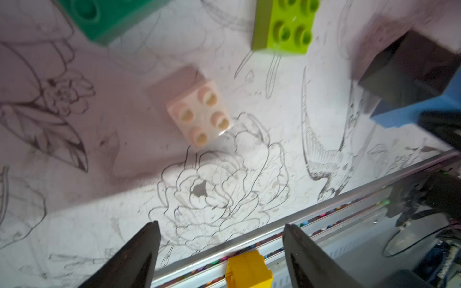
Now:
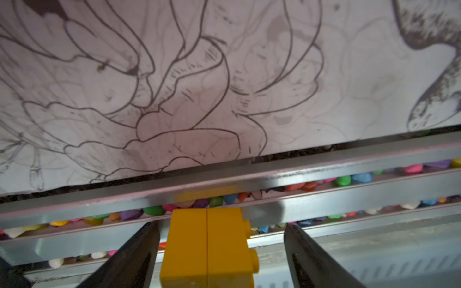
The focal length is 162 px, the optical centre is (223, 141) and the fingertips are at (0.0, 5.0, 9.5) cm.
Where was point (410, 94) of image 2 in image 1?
[316, 192]
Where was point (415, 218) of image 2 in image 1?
[326, 233]
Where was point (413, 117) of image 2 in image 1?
[319, 198]
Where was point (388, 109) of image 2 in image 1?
[310, 198]
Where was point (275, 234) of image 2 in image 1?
[274, 256]
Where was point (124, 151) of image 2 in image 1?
[212, 237]
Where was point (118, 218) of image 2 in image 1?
[196, 271]
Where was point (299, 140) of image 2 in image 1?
[281, 215]
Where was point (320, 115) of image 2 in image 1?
[288, 205]
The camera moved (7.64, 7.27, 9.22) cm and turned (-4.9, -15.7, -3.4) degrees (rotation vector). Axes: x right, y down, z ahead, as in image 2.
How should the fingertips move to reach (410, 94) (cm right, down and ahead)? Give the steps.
In image 1: (316, 192)
Lens distortion: small, but non-square pixels can throw off triangulation
Depth: about 7.6 cm
Right of the camera = (x - centre x) * depth / focal length = (410 - 223) * 7.6 / 162 = 8.8 cm
Down from the camera = (y - centre y) * depth / focal length = (94 - 141) * 7.6 / 162 = -2.2 cm
Offset = (right, down, depth) - fingertips = (8.8, -2.2, 7.6) - (0.0, 5.0, 9.5) = (8.8, -7.2, -1.9) cm
Would closing now pinch that exact spot? no
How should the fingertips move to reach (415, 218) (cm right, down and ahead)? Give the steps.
In image 1: (326, 233)
Lens distortion: small, but non-square pixels can throw off triangulation
Depth: about 11.3 cm
Right of the camera: about 13.5 cm
Down from the camera: about 5.0 cm
Offset = (right, down, depth) - fingertips = (13.5, 5.0, 11.3) - (0.0, 5.0, 9.5) = (13.5, 0.0, 1.8) cm
Would closing now pinch that exact spot? no
